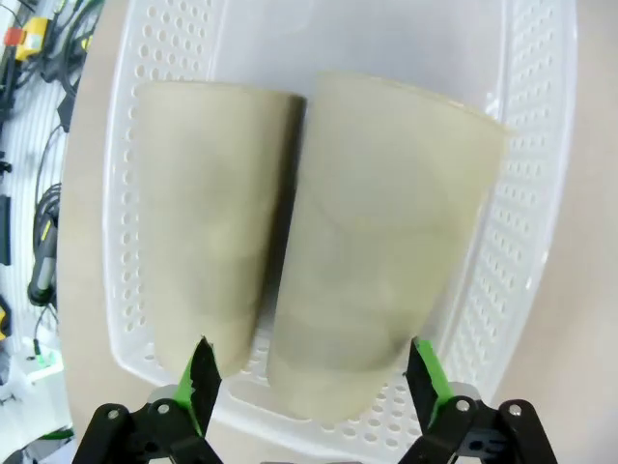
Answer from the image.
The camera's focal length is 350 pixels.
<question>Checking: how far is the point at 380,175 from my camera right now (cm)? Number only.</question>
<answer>11.0</answer>
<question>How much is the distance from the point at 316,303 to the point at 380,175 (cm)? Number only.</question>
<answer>5.8</answer>
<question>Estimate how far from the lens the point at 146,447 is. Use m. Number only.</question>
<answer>0.082</answer>
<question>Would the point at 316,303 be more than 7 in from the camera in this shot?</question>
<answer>No.</answer>
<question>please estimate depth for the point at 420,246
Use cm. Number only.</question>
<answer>11.8</answer>
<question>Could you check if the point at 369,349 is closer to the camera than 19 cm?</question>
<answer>Yes.</answer>
